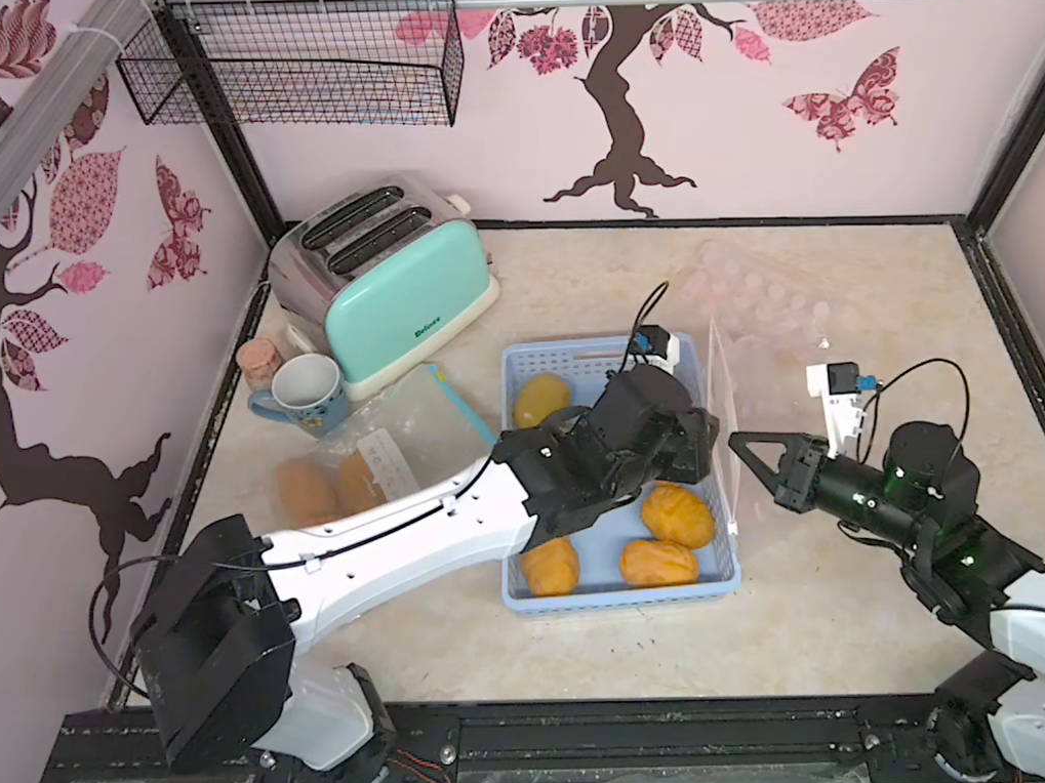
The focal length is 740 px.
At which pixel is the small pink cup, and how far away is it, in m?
(258, 359), 0.932 m
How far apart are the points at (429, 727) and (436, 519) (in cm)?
39.9
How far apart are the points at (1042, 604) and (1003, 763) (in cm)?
19.3
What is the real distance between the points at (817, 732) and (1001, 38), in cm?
92.6
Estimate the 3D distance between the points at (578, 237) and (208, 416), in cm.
61.3
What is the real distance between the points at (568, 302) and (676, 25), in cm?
42.8
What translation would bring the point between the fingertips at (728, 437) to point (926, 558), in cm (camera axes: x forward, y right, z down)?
-15.0, 13.7, 7.1
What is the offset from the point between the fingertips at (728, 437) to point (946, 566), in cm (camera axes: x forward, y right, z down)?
-14.4, 15.6, 8.0
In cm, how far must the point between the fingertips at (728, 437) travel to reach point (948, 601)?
24.3
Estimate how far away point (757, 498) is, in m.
0.742
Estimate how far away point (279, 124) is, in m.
1.117
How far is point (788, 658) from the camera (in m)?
0.819
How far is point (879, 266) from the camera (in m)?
1.181
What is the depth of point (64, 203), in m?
0.786
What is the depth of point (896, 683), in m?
0.803
